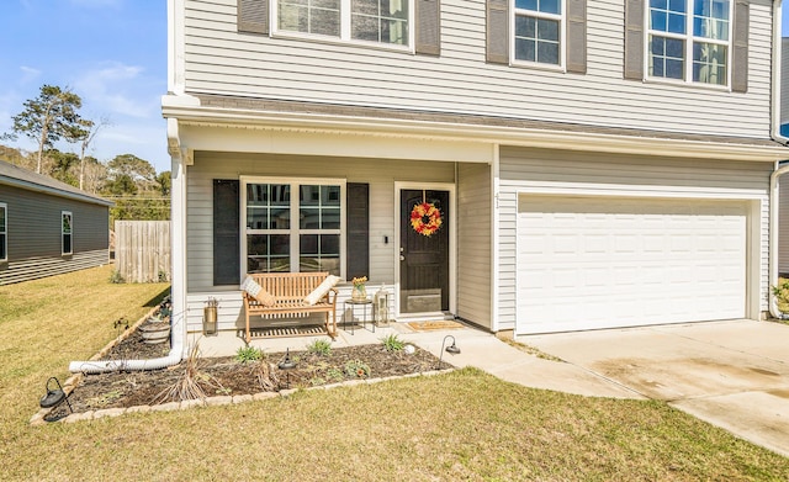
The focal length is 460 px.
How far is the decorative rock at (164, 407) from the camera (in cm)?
368.1
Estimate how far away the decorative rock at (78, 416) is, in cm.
346.9
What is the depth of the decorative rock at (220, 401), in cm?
379.9
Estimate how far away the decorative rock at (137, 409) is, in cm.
362.5
